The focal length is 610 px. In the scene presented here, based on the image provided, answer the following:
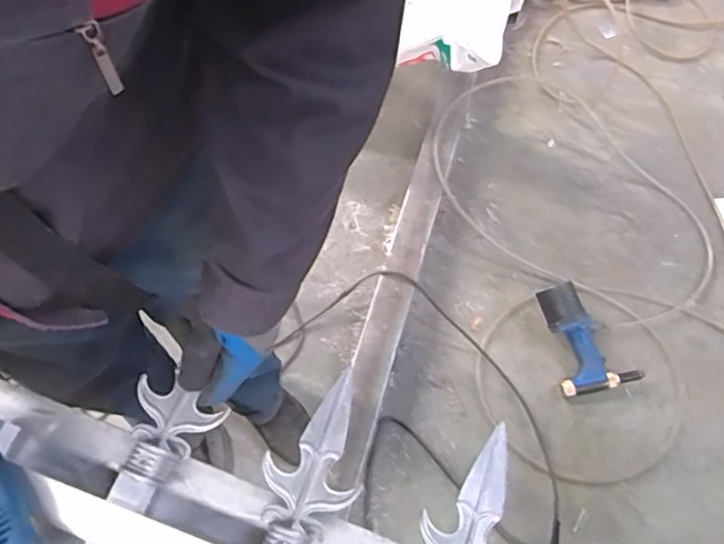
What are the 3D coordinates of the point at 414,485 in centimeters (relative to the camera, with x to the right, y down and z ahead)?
(10.0, 40.6, 115.7)

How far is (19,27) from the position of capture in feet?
0.647

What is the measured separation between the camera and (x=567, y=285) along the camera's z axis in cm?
124.3

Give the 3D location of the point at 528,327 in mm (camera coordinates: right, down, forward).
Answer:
(362, 120, 1321)

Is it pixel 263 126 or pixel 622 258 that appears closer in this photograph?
pixel 263 126

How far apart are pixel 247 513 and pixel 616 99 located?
54.17 inches

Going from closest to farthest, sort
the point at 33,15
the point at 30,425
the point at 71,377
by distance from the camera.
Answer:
the point at 33,15
the point at 30,425
the point at 71,377

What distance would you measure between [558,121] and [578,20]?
0.320 meters

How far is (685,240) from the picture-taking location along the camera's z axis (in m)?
1.356

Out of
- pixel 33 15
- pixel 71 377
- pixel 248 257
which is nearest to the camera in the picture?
pixel 33 15

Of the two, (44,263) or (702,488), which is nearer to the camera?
(44,263)

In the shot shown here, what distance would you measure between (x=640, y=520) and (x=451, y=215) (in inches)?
28.43

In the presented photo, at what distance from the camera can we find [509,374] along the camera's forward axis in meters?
1.292

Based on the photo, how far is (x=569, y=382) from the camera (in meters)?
1.216

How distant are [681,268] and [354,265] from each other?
0.720m

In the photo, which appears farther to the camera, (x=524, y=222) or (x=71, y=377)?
(x=524, y=222)

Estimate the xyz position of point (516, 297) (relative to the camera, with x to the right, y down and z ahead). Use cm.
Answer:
(33.9, 5.5, 133.0)

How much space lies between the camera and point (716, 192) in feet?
4.616

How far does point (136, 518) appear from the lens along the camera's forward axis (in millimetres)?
476

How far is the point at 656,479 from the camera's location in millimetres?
1210

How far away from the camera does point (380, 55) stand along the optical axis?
16.26 inches

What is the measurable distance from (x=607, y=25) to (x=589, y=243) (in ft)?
2.009

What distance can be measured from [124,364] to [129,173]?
1.709 feet
